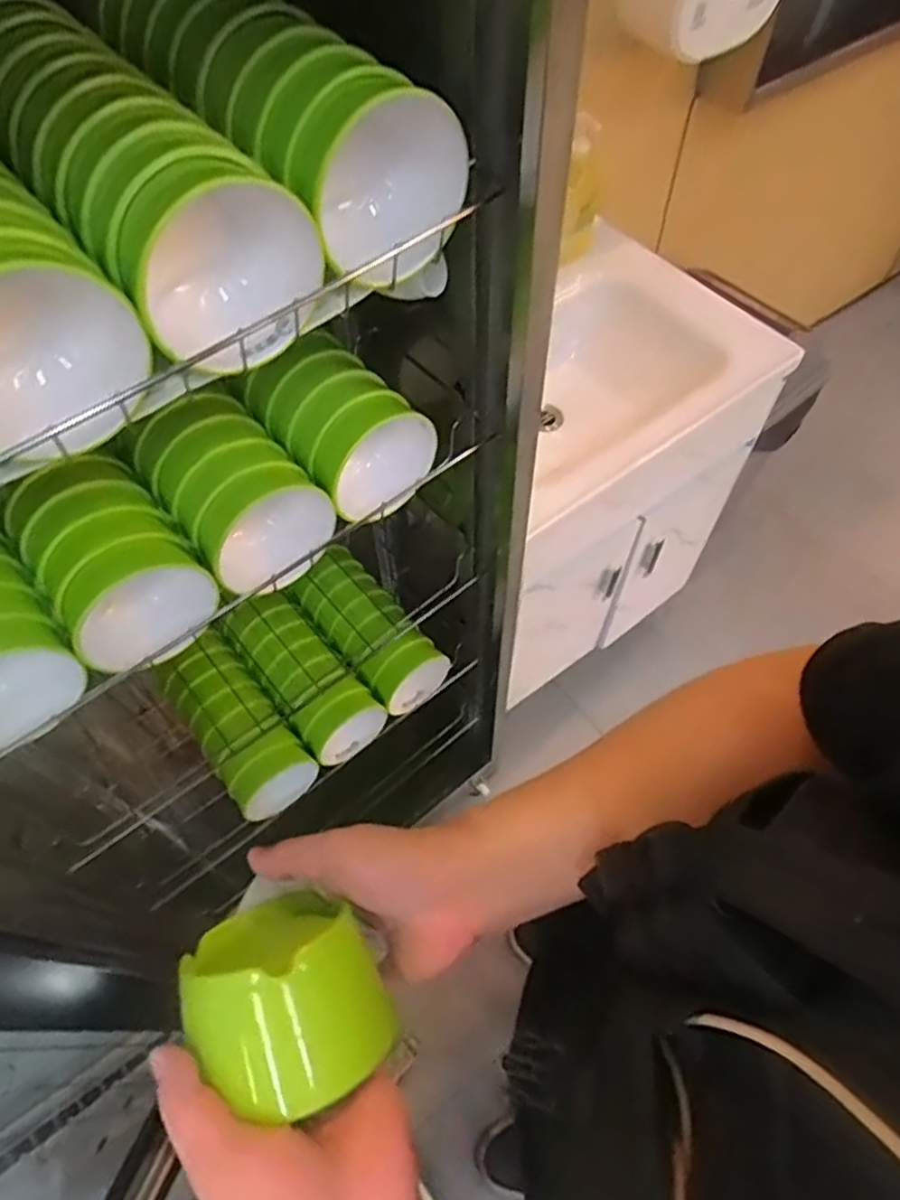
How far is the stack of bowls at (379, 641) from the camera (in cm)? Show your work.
Edges: (310, 568), (430, 698)
Real size ~ 25.5 cm
Size in the image = sqrt((430 - 310)**2 + (698 - 568)**2) = 177 px
Focal length ~ 720 px
Depth = focal length * real size / size in the image = 720 * 25.5 / 177 = 103.7 cm
